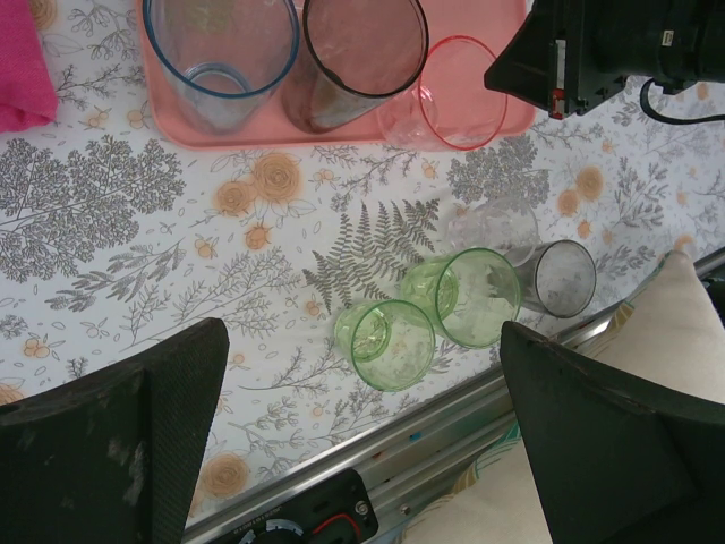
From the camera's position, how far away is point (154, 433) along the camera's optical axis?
9.9cm

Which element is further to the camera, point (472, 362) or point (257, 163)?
point (472, 362)

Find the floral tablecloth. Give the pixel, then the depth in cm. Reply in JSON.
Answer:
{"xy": [136, 227], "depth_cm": 35.9}

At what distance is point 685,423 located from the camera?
64 mm

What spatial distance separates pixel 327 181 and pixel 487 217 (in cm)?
16.7

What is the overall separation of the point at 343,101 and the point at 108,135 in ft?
0.656

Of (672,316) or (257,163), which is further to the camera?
(672,316)

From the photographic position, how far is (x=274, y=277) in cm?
39.8

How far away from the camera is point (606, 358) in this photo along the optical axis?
42.0 cm

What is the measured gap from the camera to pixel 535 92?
1.010 ft

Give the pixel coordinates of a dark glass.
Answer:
(351, 50)

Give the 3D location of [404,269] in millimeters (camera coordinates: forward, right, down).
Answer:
(440, 46, -4)

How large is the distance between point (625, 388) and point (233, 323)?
0.341m

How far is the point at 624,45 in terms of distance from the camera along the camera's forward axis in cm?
24.0

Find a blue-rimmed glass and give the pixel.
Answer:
(221,47)

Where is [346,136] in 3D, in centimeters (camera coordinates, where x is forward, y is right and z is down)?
(41.4, -1.1, -12.7)

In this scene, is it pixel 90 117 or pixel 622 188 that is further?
pixel 622 188

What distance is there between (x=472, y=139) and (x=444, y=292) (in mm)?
177

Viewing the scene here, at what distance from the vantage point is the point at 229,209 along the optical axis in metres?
0.383

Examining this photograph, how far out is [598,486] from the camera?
8.6 cm
